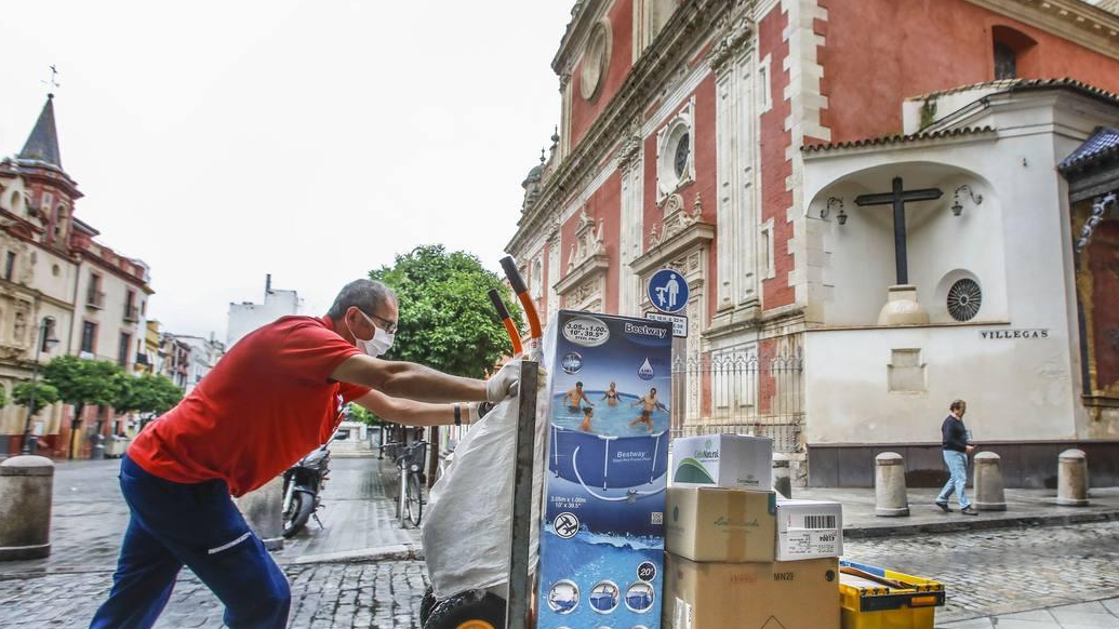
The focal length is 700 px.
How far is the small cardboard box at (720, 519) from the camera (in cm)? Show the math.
Edges: (665, 523), (776, 523)
Real size: about 35.3 cm
Size in the image = 776 - 665 = 111 px
Depth = focal length * real size / size in the image = 700 * 35.3 / 111 = 222.6 cm
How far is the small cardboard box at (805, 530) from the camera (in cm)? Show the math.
Edges: (776, 530), (842, 530)
Real size: about 21.7 cm
Size in the image = 842 - 776 = 66 px
Depth = focal length * real size / size in the image = 700 * 21.7 / 66 = 230.2 cm
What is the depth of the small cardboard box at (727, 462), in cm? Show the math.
Edges: (669, 457), (772, 463)
Real size: about 34.9 cm
Size in the image = sqrt((772 - 669)^2 + (463 - 457)^2) = 103 px
Depth = focal length * real size / size in the image = 700 * 34.9 / 103 = 237.2 cm
